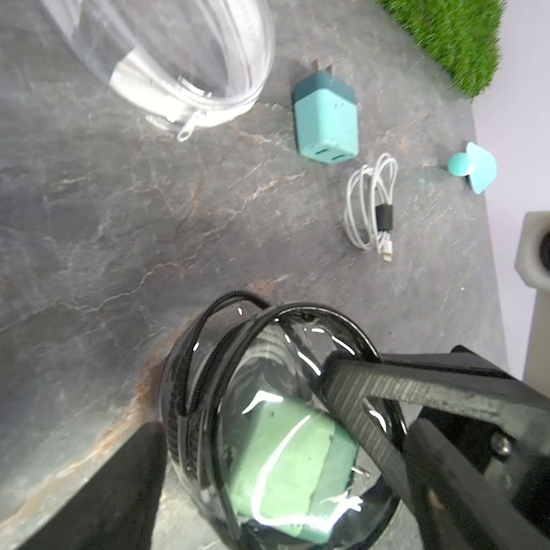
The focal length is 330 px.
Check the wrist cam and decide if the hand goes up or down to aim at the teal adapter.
Up, as the camera sees it.

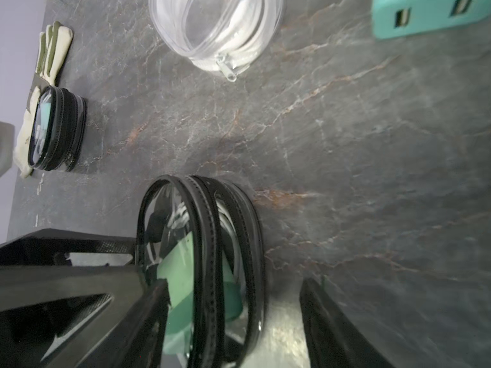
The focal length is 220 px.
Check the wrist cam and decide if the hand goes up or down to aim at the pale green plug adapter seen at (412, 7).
Up, as the camera sees it.

